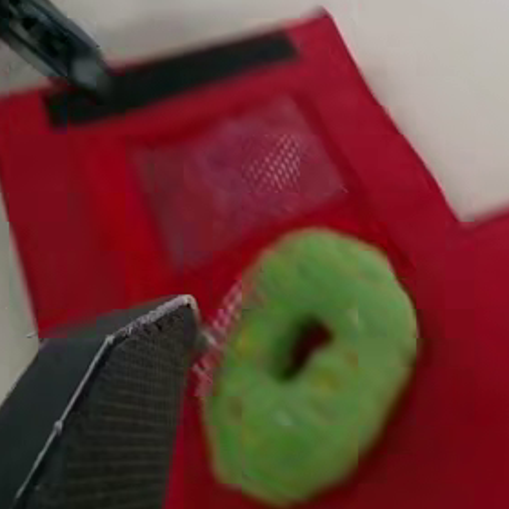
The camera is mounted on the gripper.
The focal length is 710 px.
Q1. Measure the width of the green plush charm at x=324, y=339 from the image. No need to be exact. Don't use digits.
A1. Six centimetres.

Q2. Please tell me how long the green plush charm at x=324, y=339 is. No need to be exact. Don't use digits.
A2. Ten centimetres.

